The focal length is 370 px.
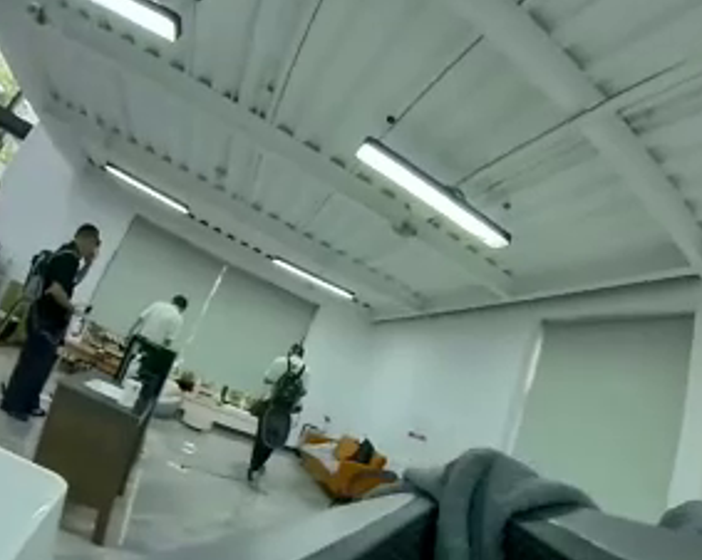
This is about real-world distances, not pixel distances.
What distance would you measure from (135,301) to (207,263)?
1.211m

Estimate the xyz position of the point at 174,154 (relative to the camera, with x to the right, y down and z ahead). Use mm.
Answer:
(-2087, -1445, 4343)

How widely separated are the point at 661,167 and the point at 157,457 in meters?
4.655

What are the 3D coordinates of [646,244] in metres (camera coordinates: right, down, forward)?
(2.089, -0.297, 2.154)

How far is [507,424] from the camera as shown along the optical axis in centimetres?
299.9

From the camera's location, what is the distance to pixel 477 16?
4.170 feet

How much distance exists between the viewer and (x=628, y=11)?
41.78 inches

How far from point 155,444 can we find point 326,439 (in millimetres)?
2570

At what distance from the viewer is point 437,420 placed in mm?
3869

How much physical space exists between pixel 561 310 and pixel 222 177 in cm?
393.3

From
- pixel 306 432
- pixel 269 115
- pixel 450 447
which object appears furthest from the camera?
pixel 306 432

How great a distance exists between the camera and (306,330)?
19.827ft

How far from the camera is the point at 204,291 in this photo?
5790mm

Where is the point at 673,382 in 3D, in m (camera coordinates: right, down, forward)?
(2.194, 0.715, 1.915)

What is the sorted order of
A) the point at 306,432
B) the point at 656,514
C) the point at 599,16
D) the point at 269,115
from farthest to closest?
the point at 306,432 > the point at 269,115 > the point at 656,514 > the point at 599,16

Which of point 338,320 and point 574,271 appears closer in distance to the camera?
point 574,271

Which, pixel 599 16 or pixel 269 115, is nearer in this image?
pixel 599 16

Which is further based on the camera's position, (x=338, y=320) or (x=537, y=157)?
(x=338, y=320)

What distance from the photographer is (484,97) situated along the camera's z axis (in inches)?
72.63

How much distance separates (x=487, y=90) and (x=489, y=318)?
267.1 cm

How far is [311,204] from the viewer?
13.147 ft

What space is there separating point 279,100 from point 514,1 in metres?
1.788

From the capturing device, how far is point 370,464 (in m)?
4.239
